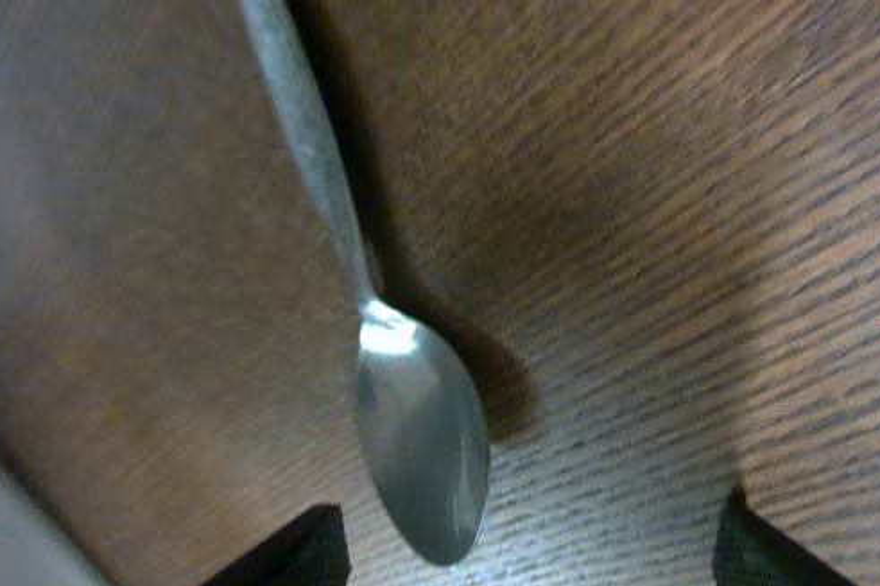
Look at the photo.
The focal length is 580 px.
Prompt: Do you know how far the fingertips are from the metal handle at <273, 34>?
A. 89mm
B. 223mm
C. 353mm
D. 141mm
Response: A. 89mm

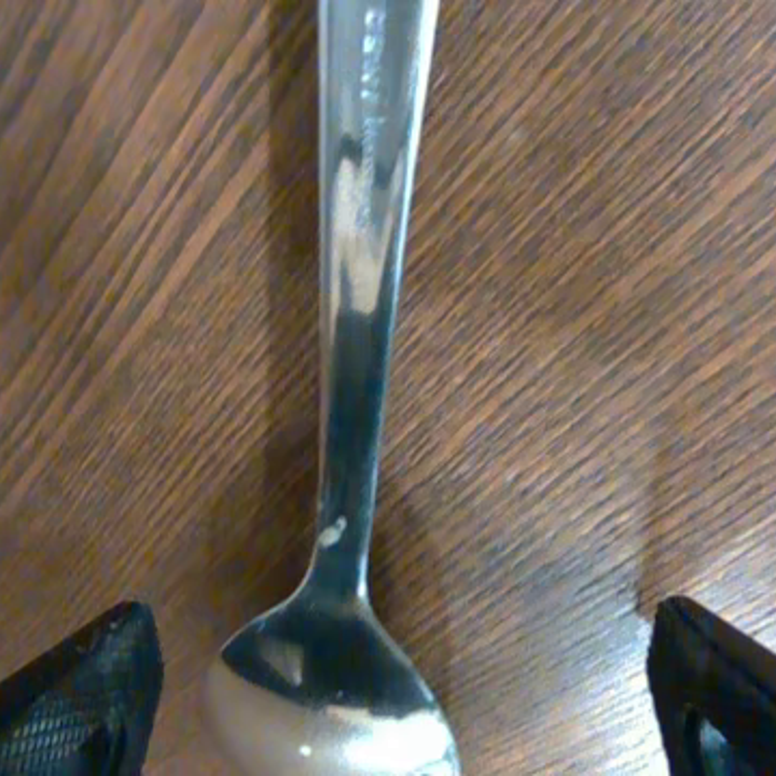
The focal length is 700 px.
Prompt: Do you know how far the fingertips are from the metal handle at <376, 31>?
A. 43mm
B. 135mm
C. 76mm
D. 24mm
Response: C. 76mm

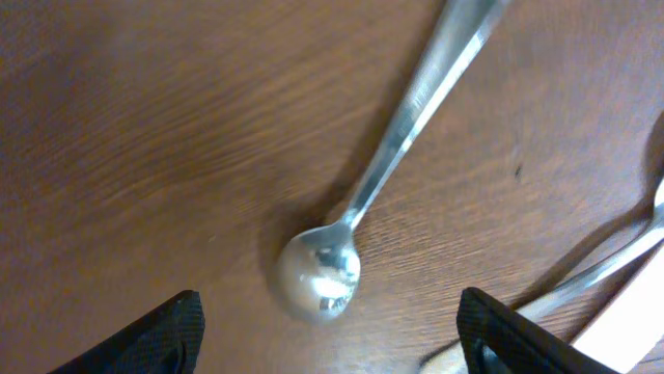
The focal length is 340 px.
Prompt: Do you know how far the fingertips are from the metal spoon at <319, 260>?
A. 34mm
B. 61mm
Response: B. 61mm

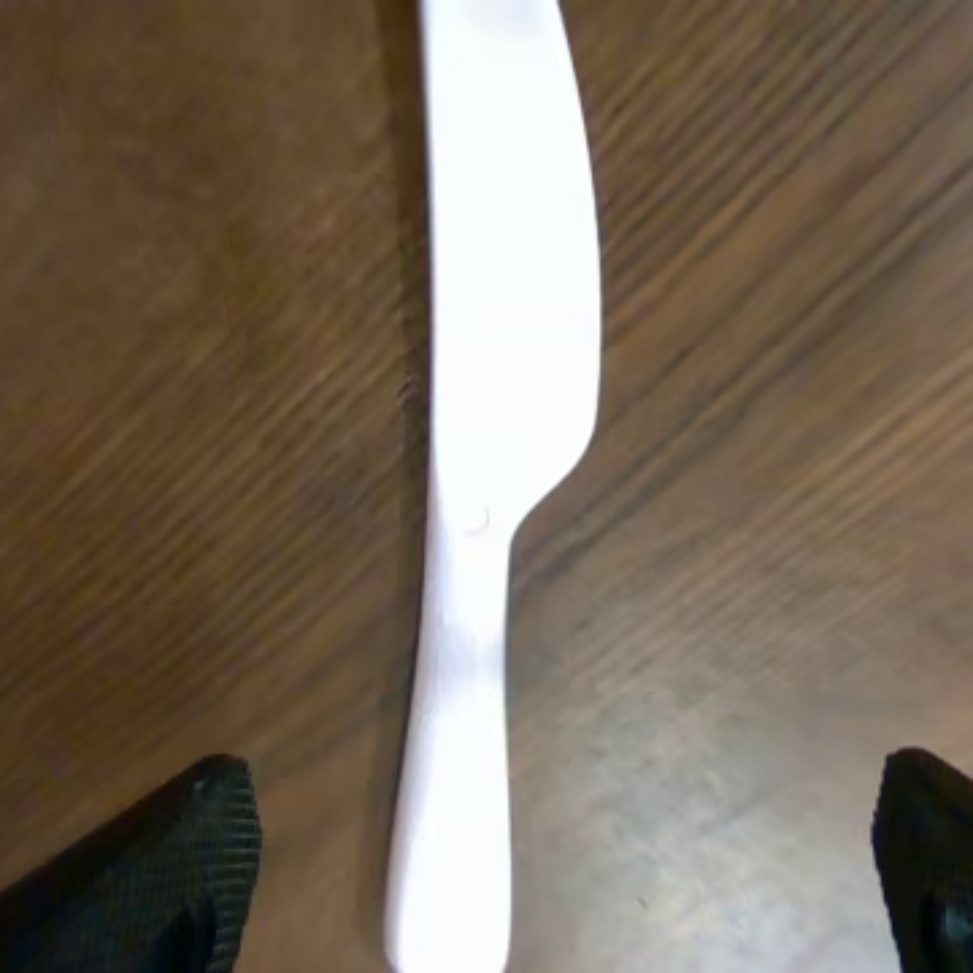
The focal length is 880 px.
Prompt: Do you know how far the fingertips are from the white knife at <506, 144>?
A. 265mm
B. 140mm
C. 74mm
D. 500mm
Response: C. 74mm

